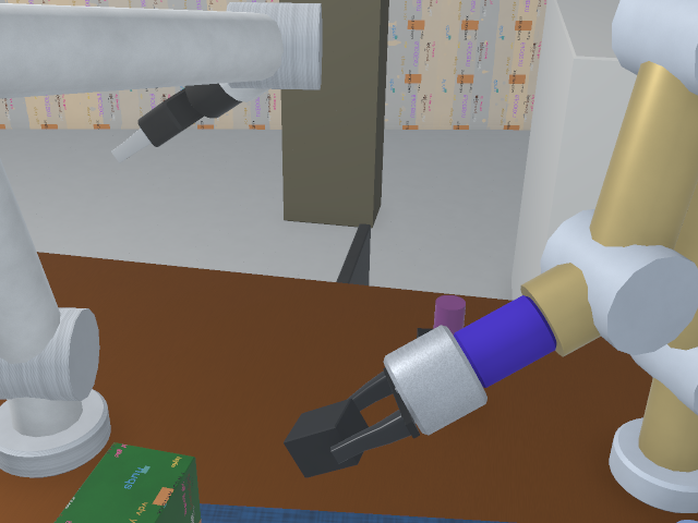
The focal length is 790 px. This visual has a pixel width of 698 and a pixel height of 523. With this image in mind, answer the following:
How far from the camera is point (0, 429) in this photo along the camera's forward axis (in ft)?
2.669

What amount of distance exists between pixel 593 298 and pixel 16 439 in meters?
0.583

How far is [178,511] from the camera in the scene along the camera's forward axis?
569 mm

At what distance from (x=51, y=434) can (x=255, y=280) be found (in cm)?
43.8

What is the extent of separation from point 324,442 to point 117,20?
1.298 feet

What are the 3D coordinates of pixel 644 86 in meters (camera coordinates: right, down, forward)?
(0.221, -0.131, 0.592)

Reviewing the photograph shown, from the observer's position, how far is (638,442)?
2.678 ft

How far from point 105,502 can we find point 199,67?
16.17 inches

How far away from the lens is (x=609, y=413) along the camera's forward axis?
915 mm

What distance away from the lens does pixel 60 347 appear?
0.756m

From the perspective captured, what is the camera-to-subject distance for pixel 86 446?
81.1 centimetres

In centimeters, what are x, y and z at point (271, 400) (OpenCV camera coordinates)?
(-9.2, 16.4, 92.4)

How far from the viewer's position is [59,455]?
79.2 cm

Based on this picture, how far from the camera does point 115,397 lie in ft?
3.029

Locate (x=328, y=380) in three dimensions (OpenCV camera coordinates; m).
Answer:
(-0.025, 0.146, 0.961)

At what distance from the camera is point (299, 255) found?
260.8 cm
